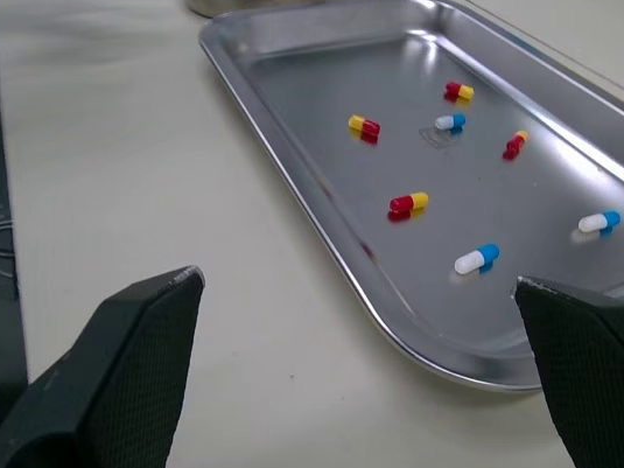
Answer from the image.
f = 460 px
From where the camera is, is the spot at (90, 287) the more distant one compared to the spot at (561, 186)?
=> No
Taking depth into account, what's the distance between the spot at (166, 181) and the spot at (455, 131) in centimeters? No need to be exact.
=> 17
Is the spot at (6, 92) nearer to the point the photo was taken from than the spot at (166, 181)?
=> No
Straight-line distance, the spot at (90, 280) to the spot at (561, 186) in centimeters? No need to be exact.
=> 24
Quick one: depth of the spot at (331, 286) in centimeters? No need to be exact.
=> 19
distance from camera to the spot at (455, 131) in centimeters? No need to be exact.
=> 28
